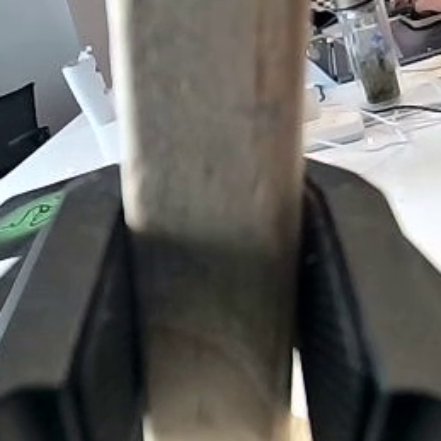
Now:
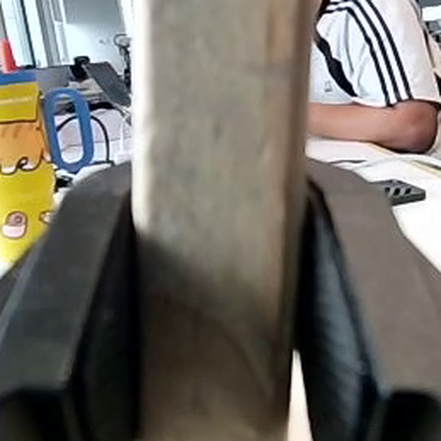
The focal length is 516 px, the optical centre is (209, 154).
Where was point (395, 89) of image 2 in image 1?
out of view
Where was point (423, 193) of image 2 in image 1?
out of view
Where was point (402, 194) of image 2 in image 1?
out of view
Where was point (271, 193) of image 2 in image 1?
moved
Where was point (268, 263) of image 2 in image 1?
moved
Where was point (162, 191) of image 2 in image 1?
moved
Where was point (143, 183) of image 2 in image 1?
moved
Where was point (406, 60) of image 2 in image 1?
out of view
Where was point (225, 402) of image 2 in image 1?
moved
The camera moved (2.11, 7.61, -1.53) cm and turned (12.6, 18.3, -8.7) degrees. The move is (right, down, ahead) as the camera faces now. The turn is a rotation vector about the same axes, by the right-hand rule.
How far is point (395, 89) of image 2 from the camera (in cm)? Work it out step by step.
In image 1: out of view, so can't triangulate
Estimated depth: about 95.3 cm
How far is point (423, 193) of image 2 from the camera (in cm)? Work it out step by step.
In image 1: out of view, so can't triangulate
Estimated depth: about 61.4 cm
